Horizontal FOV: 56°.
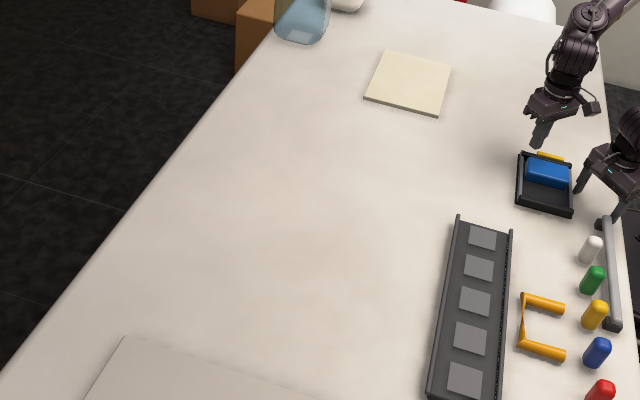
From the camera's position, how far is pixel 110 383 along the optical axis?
2.792 feet

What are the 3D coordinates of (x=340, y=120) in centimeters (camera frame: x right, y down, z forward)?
(4.8, -18.6, 141.5)

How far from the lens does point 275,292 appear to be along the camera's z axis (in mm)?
1025

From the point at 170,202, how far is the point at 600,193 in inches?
36.09

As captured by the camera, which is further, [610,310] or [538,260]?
[538,260]

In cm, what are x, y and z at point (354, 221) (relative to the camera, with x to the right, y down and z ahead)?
(6.7, 4.2, 117.3)

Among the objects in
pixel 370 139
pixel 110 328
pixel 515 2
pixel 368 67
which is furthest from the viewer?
pixel 515 2

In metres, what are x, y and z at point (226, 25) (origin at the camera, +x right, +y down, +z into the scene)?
(-0.498, -0.930, 3.230)

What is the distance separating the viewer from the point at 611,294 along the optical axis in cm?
107.0

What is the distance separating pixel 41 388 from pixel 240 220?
0.438 m

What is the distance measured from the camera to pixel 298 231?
113.6cm

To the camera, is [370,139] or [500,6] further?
[500,6]

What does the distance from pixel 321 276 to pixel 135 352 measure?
1.101 ft

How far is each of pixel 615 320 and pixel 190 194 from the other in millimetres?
796

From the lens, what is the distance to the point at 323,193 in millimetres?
1222

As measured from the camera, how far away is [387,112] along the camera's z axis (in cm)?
146.2

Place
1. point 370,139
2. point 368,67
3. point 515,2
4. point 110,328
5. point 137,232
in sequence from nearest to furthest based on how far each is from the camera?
point 110,328 < point 137,232 < point 370,139 < point 368,67 < point 515,2

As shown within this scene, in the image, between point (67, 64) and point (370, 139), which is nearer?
point (370, 139)

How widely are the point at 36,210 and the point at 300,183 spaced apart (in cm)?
128.5

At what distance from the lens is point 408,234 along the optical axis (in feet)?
3.822

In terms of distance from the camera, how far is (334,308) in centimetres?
101.5

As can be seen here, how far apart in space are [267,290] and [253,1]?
2.046 meters

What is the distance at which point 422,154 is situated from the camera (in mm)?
1356
